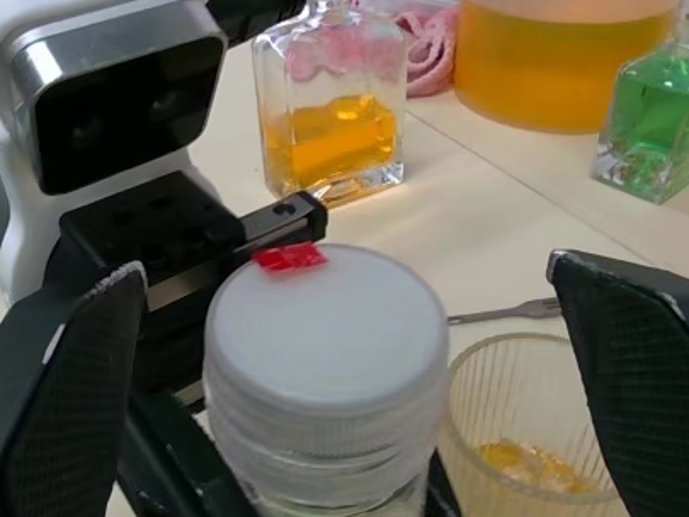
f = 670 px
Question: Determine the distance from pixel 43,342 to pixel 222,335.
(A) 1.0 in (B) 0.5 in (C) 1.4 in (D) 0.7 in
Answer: (C)

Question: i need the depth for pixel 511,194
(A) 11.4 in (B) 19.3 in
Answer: (B)

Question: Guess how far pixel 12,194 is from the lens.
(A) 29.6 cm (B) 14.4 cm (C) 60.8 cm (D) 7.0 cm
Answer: (B)

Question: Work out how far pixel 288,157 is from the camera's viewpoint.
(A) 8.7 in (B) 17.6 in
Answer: (B)

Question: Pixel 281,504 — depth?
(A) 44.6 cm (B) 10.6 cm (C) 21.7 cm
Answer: (B)

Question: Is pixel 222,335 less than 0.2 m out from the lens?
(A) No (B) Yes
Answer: (B)

